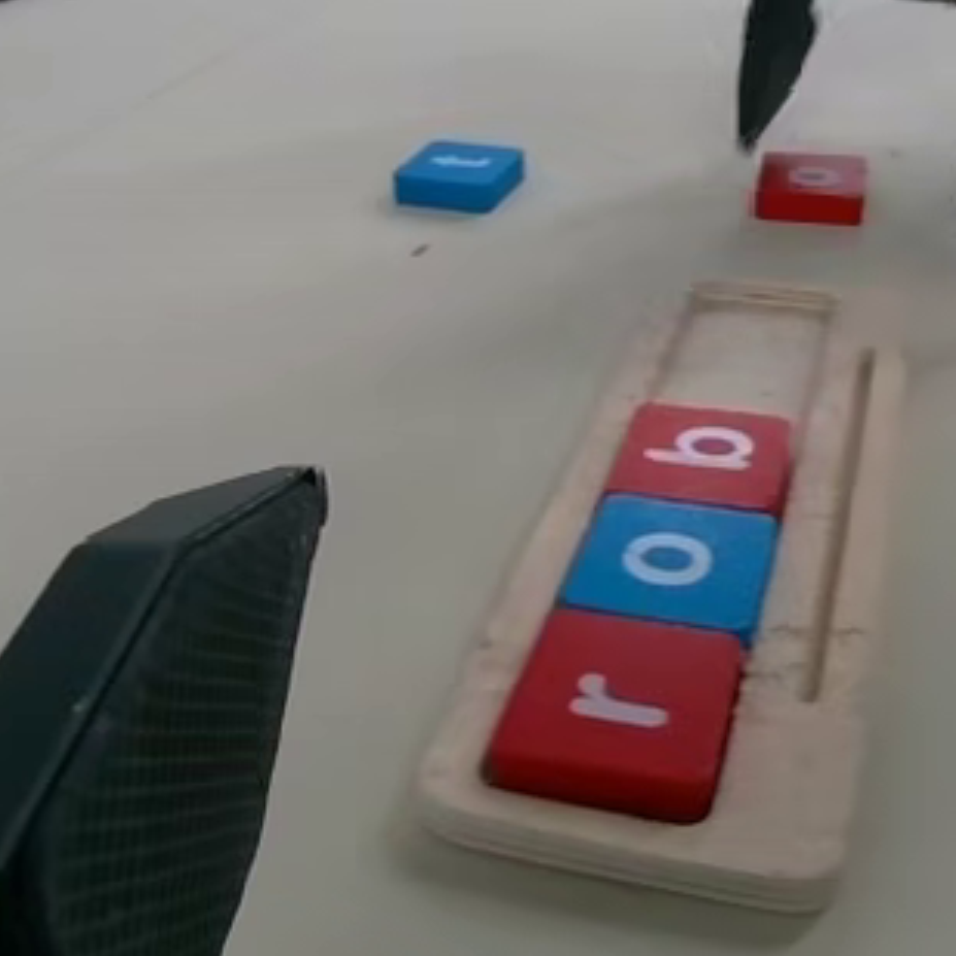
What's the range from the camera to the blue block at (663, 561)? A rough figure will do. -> 22 centimeters
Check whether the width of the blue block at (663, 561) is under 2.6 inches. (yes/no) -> yes
